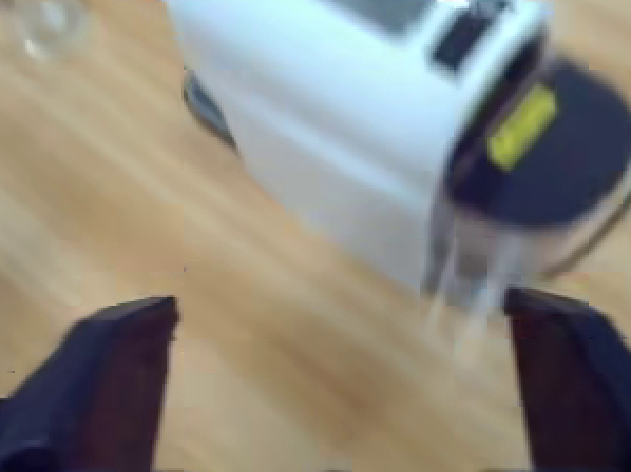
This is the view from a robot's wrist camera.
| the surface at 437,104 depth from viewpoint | 29.5 centimeters |
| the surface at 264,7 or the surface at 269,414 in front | the surface at 264,7 |
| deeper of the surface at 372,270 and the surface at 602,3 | the surface at 602,3 |
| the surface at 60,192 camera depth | 54.7 centimeters |
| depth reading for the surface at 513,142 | 32.8 centimeters |
